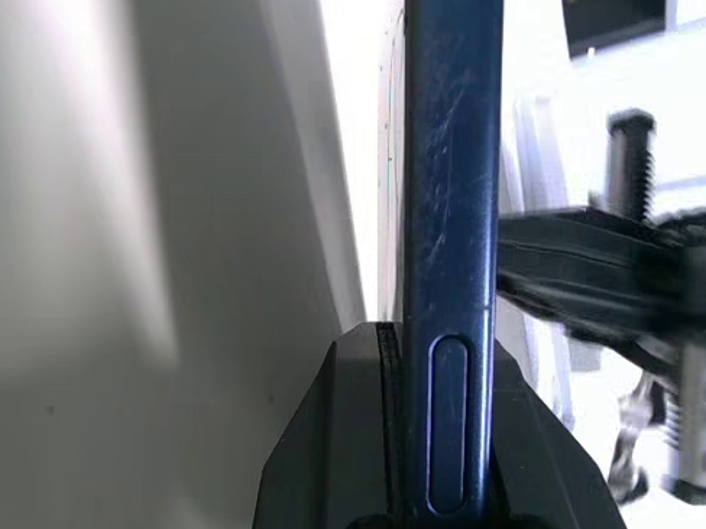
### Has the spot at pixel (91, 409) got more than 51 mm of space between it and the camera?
Yes.

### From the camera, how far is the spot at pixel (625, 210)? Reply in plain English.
The distance from the camera to the spot at pixel (625, 210) is 180 mm.

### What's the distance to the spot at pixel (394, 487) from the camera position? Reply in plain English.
The spot at pixel (394, 487) is at a depth of 60 mm.

